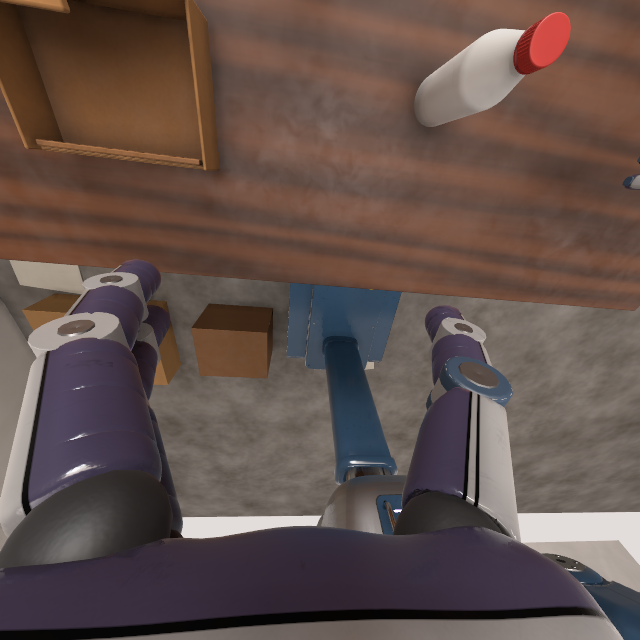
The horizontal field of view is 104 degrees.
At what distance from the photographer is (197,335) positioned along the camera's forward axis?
1.173m

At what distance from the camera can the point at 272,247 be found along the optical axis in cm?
45.5

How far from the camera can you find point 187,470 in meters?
2.199

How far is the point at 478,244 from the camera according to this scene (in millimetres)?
472

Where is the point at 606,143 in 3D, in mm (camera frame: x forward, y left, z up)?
(397, -458, 282)

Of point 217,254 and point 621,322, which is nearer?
point 217,254

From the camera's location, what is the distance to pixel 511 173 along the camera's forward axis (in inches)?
16.23

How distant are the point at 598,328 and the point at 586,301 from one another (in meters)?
1.592

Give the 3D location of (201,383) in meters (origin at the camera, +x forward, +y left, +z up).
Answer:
(1.669, 0.797, -0.427)

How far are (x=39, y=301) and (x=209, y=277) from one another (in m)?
0.808

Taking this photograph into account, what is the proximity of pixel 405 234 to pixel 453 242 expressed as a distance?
9.6cm

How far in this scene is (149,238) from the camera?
437 millimetres

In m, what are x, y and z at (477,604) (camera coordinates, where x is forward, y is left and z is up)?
(0.027, -0.017, -0.031)

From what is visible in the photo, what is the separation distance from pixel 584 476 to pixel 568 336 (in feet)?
7.229

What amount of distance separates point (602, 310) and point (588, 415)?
1.141 meters

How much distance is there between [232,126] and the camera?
0.362 m

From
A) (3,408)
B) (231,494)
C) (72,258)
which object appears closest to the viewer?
(72,258)

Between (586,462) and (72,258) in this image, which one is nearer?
(72,258)

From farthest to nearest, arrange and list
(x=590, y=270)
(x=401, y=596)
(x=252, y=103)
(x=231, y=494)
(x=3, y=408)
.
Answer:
(x=231, y=494), (x=3, y=408), (x=590, y=270), (x=252, y=103), (x=401, y=596)

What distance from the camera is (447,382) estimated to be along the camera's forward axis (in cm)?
8.1

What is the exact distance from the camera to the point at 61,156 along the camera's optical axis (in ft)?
1.215

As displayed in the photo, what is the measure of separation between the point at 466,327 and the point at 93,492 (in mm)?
124

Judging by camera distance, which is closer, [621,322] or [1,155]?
[1,155]
